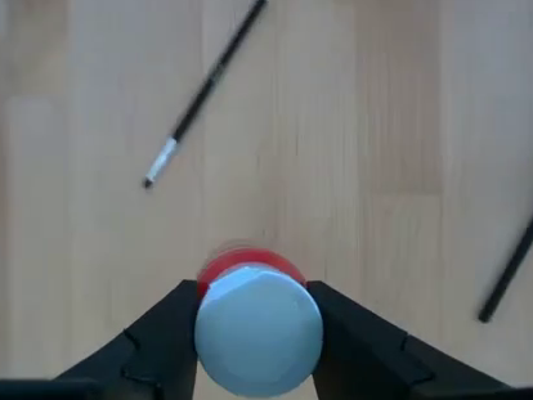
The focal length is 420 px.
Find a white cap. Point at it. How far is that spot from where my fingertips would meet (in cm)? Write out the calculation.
Where the fingertips would meet: at (249, 299), depth ≈ 11.0 cm
White cap: at (260, 317), depth ≈ 8.4 cm
Forward = object depth − fingertip depth = 8.4 − 11.0 = -2.6 cm
Right of the fingertips ≈ 0.0 cm
Down from the fingertips ≈ -0.1 cm
Distance = √(forward² + right² + down²) = √((-2.6)² + 0.0² + (-0.1)²) = 2.6 cm
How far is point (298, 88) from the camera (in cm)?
25.5
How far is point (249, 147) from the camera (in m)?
0.261
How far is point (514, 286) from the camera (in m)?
0.235
